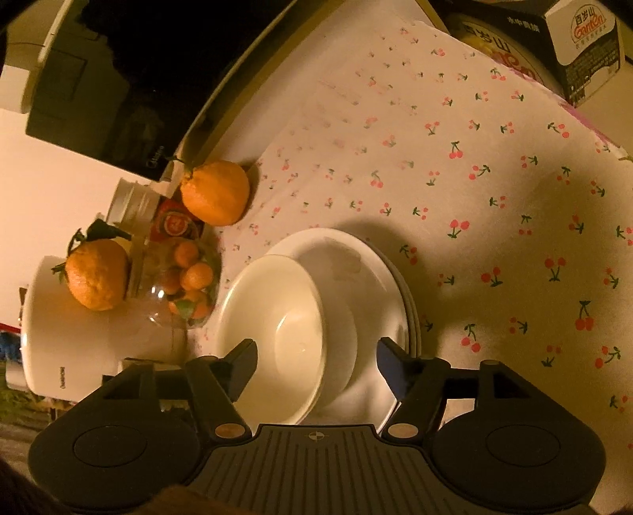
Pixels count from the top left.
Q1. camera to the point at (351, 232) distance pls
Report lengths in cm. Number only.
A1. 25.6

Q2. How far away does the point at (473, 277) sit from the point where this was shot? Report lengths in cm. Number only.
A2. 17.2

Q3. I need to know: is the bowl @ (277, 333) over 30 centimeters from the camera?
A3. no

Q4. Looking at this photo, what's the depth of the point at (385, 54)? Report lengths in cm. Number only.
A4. 27.8

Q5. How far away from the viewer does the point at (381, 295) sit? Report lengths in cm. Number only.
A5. 18.0

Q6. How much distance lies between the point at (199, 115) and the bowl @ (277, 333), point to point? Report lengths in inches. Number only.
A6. 11.2

